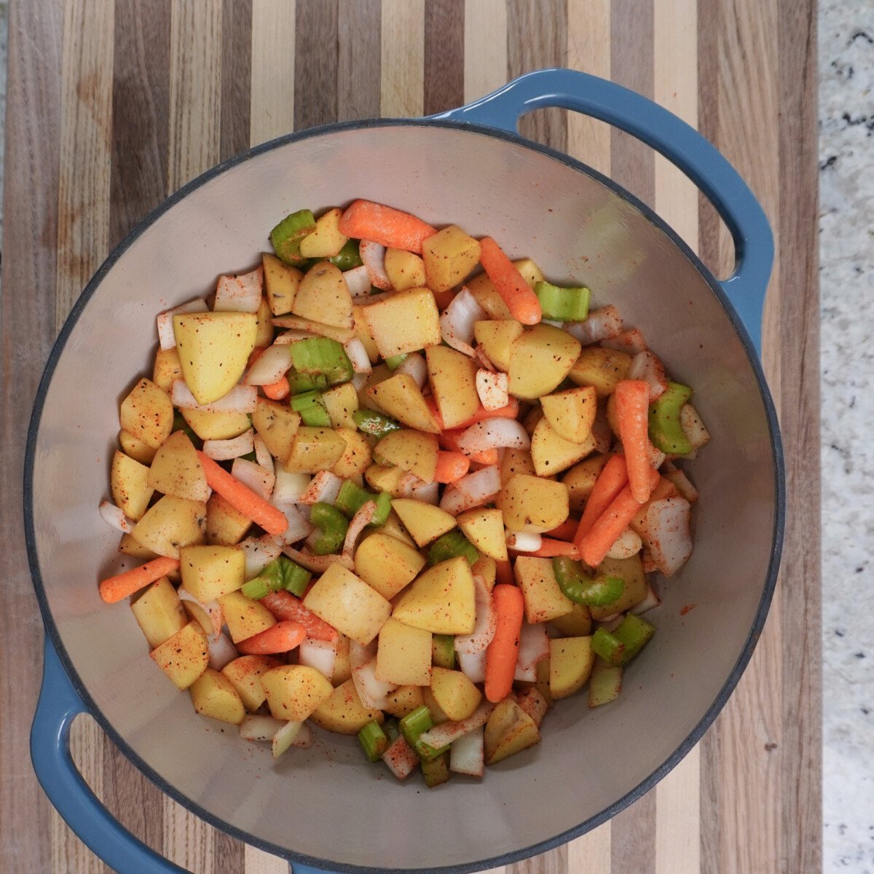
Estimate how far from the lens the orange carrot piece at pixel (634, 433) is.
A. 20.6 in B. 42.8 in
A.
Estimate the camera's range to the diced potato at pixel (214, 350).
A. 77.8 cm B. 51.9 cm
B.
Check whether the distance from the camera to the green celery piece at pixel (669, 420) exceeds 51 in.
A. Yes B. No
B.
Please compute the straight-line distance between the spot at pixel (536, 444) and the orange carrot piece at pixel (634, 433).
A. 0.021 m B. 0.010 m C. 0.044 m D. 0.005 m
C.
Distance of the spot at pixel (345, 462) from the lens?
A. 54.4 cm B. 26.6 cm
A.
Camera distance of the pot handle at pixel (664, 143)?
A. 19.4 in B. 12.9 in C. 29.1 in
A.
